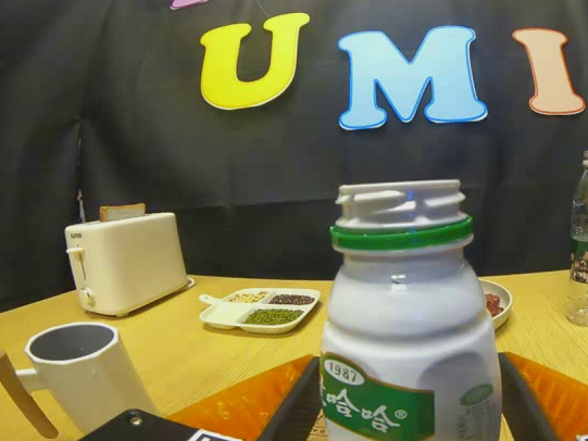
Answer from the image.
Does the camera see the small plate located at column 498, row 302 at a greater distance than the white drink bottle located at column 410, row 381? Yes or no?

Yes.

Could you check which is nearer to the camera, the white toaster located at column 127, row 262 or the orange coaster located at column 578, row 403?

The orange coaster, it seems.

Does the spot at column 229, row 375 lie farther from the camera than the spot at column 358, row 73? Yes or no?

No.

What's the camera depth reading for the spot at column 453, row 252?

It's roughly 9.0 centimeters from the lens.

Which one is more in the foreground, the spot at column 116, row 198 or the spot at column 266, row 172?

Looks like the spot at column 266, row 172.

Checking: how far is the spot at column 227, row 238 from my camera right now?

About 82.6 centimeters from the camera.

